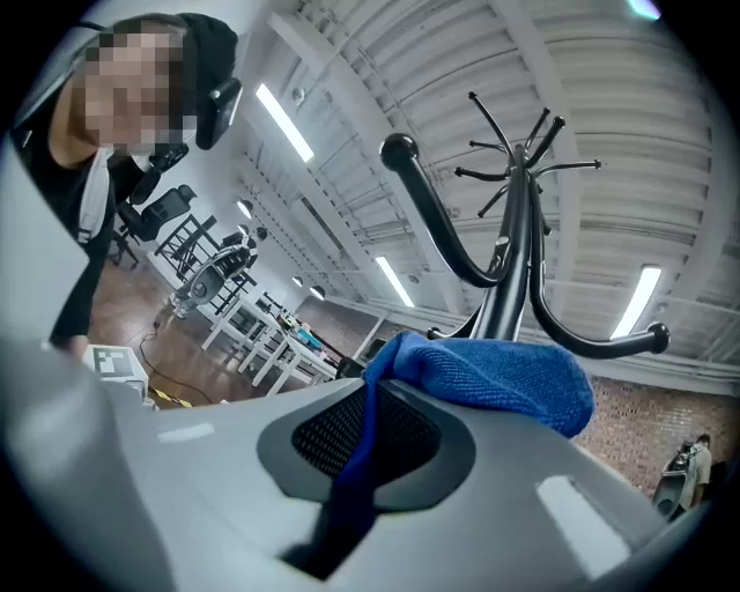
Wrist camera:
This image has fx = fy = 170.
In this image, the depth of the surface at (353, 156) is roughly 204.8 centimeters.
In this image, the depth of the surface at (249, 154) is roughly 313.3 centimeters.
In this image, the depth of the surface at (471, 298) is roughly 292.0 centimeters.
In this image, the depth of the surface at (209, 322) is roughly 216.7 centimeters.
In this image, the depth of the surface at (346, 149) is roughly 200.4 centimeters.
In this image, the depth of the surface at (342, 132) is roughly 179.5 centimeters.
